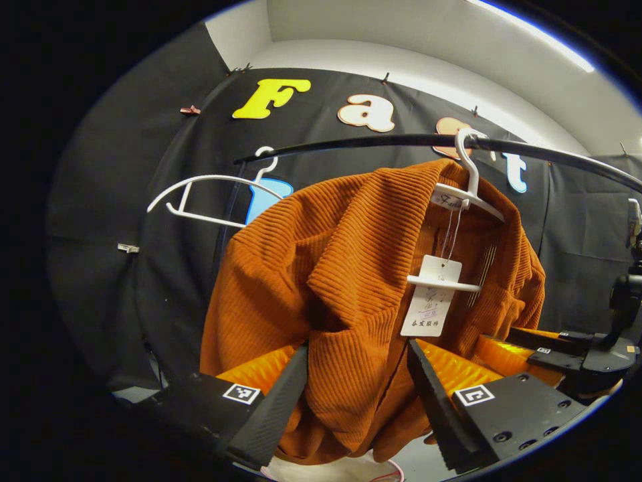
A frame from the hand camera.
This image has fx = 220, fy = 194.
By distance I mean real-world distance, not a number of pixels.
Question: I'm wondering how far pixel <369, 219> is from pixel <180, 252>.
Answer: ~91.1 centimeters

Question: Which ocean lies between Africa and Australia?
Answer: The Indian Ocean lies between Africa and Australia.

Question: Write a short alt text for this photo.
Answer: Robot grippers near an orange corduroy-like garment hanging on a clothes rail.

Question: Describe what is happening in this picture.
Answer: A rust-orange ribbed garment hangs from a dark rail in front of black cloth with colourful letters on it, while gripper jaws with orange pads reach in from below.

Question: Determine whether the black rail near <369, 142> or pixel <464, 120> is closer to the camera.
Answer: The black rail near <369, 142>

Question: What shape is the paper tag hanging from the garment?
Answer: A rectangle

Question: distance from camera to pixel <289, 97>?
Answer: ~74.0 centimeters

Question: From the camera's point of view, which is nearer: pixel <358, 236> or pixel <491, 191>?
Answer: Pixel <358, 236>

